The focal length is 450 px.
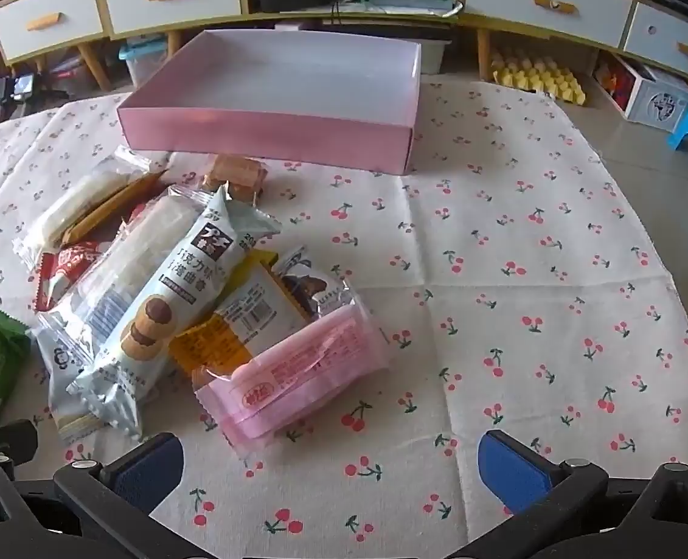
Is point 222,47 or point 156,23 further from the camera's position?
point 156,23

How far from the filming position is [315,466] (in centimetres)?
20.9

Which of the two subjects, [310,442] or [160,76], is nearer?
[310,442]

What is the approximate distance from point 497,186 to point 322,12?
2.904ft

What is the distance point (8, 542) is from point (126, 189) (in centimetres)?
29.5

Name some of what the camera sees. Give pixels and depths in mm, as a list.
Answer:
- pink translucent wafer packet (300, 379): 211 mm
- cherry-print cloth-covered table (513, 284): 287 mm
- shallow pink cardboard box (270, 135): 349 mm
- orange sachet (209, 345): 222 mm

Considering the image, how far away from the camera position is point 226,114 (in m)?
0.34

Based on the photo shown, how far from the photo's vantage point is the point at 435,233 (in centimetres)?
31.5

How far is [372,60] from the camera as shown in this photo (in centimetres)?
47.0

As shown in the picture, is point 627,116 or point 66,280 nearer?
point 66,280

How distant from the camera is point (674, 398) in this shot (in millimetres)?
225

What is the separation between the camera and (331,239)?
31.0 centimetres

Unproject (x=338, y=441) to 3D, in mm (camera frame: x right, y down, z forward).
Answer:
(-3, 81, 218)

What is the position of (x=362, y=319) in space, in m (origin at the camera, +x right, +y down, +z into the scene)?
(0.010, 0.020, 0.231)

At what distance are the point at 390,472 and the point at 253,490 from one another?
0.07 m

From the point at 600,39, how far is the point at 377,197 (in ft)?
3.68

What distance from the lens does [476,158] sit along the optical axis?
379 mm

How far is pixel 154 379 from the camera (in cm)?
21.3
